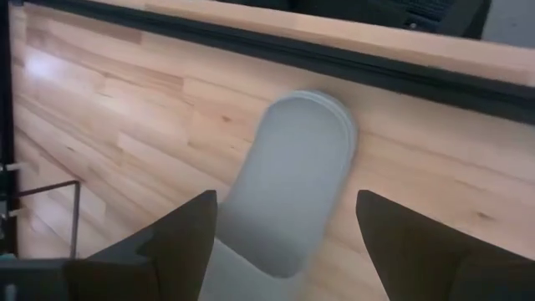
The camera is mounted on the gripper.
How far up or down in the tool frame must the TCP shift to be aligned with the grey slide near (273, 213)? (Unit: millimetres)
Down by 77 millimetres.
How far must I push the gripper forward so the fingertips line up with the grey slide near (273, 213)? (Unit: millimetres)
Approx. 106 millimetres.
